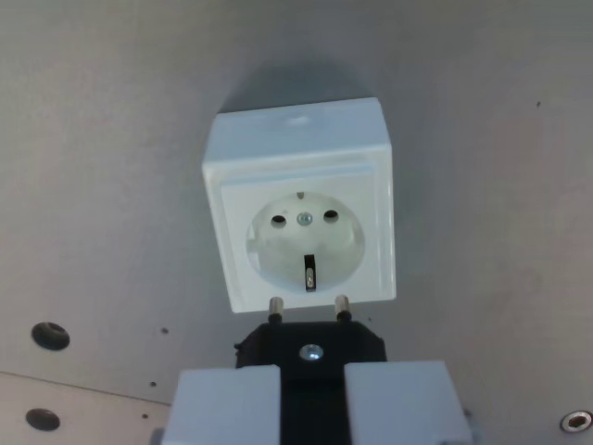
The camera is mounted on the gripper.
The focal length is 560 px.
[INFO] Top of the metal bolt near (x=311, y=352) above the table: 4.9 inches
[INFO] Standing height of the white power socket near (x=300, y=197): 2.0 inches
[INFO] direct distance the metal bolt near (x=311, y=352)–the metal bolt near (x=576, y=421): 9.8 inches
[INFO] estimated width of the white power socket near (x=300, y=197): 2.3 inches
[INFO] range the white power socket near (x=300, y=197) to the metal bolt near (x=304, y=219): 0.8 inches
